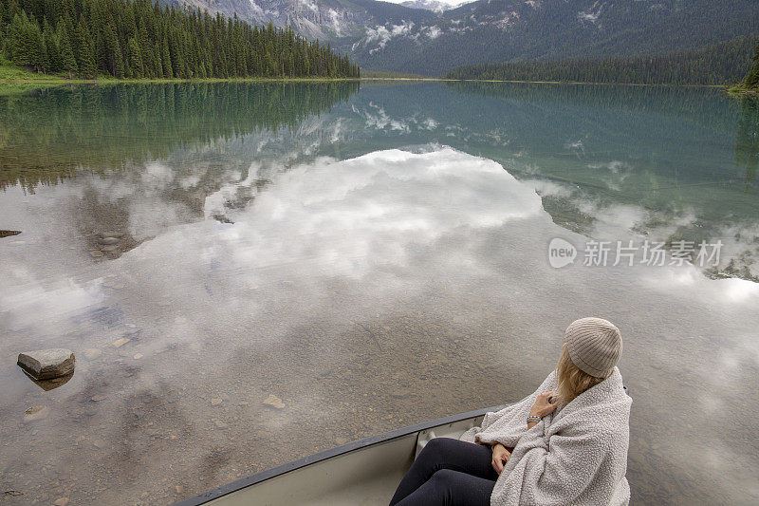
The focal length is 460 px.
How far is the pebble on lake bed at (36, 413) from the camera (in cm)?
481.6
